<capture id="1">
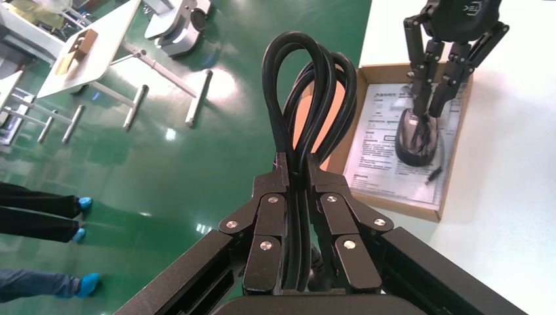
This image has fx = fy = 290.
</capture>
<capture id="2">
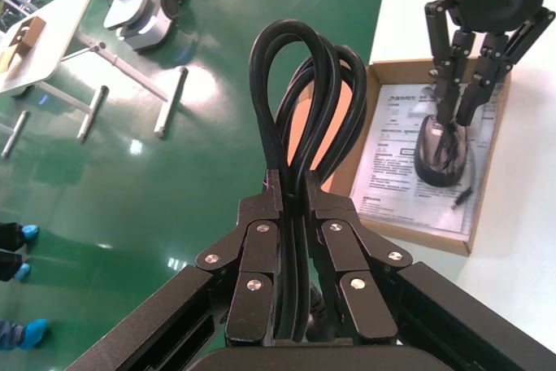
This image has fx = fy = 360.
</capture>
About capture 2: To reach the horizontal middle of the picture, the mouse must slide left.
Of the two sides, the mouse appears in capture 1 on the right.
